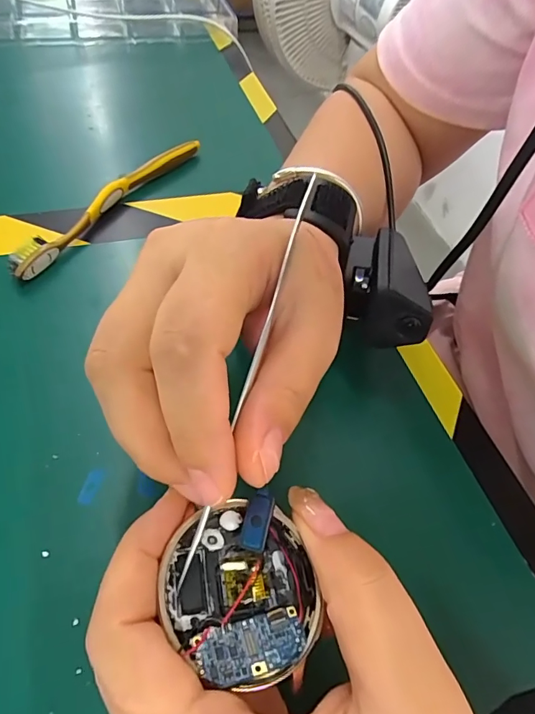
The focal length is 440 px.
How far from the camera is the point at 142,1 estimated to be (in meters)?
0.512

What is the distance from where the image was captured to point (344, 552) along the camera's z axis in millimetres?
120

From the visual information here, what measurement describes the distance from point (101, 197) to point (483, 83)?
23.1cm

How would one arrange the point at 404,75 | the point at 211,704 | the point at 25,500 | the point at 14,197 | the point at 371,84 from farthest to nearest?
the point at 14,197
the point at 371,84
the point at 404,75
the point at 25,500
the point at 211,704

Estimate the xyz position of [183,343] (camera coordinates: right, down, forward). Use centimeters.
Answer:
(-2.1, -0.4, 10.5)

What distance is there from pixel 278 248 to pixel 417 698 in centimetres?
11.4

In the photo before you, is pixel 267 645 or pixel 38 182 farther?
pixel 38 182

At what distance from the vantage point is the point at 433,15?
237mm

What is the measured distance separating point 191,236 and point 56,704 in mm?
165

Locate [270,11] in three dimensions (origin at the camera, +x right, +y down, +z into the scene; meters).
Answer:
(-0.001, -0.506, 0.629)

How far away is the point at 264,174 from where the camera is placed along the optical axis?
688 mm

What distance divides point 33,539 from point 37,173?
20.73 inches

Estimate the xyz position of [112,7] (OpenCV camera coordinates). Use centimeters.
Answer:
(-18.6, -41.4, 48.6)

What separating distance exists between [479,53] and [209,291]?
0.215 meters

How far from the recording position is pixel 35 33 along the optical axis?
426mm

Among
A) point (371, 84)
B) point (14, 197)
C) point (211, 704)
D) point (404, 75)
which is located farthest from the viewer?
point (14, 197)

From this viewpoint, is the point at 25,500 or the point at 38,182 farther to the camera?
the point at 38,182

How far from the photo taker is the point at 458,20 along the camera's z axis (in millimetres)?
226

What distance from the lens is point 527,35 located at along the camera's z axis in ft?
0.698

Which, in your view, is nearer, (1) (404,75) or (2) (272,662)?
(2) (272,662)

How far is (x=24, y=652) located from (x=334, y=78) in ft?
2.687

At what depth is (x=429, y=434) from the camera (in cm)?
23.9

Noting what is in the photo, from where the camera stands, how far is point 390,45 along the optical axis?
265 mm
